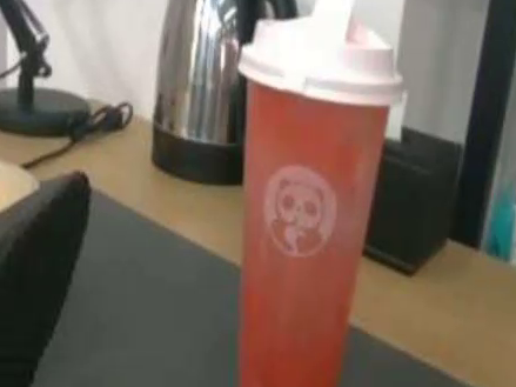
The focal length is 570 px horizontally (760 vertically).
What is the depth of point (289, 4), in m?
0.691
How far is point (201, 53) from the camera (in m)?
0.721
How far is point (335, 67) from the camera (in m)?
0.279
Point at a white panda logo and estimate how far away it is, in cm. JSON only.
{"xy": [299, 194], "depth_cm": 29.2}
